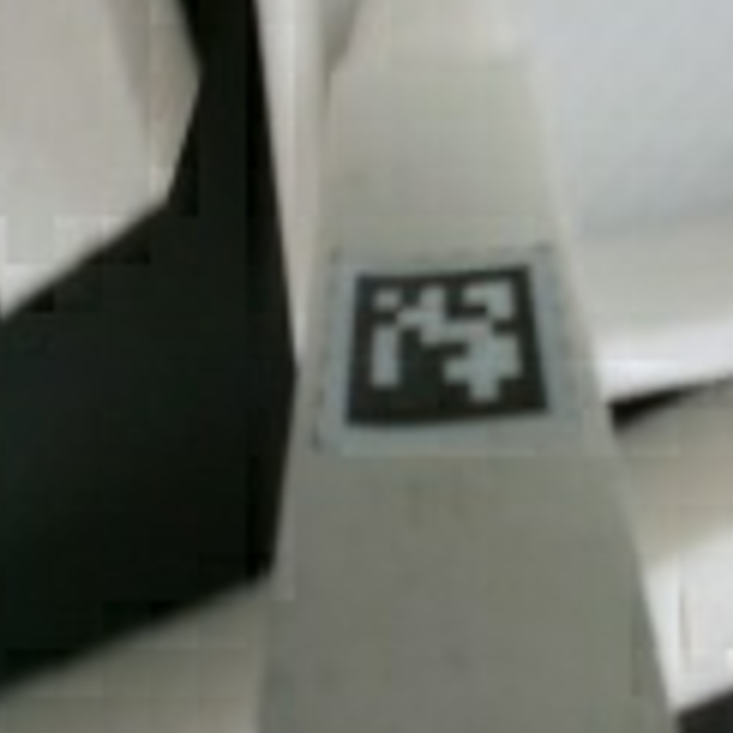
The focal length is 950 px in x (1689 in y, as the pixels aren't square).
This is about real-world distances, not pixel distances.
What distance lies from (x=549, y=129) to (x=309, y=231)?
5.1 cm

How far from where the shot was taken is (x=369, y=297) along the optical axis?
11.3 centimetres

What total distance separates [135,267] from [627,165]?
0.10m

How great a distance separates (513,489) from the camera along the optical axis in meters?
0.09

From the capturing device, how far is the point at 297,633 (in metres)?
0.08

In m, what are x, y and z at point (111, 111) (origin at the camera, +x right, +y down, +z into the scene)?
(-0.040, -0.023, 0.159)

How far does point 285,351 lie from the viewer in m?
0.20

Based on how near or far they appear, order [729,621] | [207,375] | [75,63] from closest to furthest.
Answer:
[75,63] → [729,621] → [207,375]

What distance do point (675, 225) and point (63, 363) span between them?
12.6 cm

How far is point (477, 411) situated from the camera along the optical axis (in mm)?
98

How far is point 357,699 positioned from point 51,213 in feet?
0.34

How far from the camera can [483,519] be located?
88 millimetres

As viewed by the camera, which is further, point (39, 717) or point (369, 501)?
point (39, 717)

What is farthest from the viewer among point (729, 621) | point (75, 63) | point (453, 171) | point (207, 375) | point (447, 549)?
point (207, 375)

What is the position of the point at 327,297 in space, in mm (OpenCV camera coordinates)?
(-5, -5, 114)

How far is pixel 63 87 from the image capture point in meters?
0.16

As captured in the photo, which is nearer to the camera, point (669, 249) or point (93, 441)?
point (669, 249)

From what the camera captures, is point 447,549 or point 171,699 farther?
point 171,699

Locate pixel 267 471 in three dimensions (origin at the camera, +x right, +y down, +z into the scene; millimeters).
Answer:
(-21, 13, 209)

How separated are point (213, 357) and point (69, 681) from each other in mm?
56

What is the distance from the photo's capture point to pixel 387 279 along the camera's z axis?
115 mm

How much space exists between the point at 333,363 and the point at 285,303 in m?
0.09

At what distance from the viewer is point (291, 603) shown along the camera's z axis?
3.33 inches
